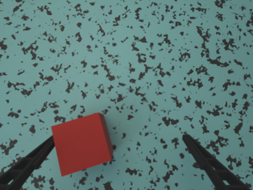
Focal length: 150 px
1. Find the real distance, not the image one, between the cube at column 82, row 143 and the point at column 180, row 91.
4 inches
2. What distance separates the cube at column 82, row 143 from the camera?
4 inches
3. Can you tell me whether the point at column 176, row 1 or the point at column 140, row 126 is closer to the camera?
the point at column 140, row 126
4. How far back from the lens is the point at column 180, row 91?
5 inches
